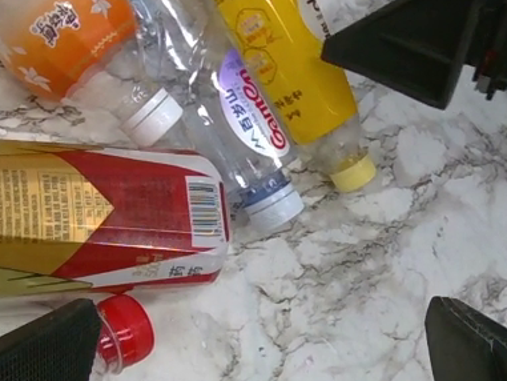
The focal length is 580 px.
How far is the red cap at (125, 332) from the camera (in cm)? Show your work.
Physical span ≈ 3.1 cm
Endpoints: (125, 296), (125, 367)
Apparent span = 367 − 296 = 71 px
Distance from the camera = focal length × physical span / apparent span = 580 × 3.1 / 71 = 25.3 cm
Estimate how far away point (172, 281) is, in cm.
26.2
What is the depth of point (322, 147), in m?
0.386
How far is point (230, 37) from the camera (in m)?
0.314
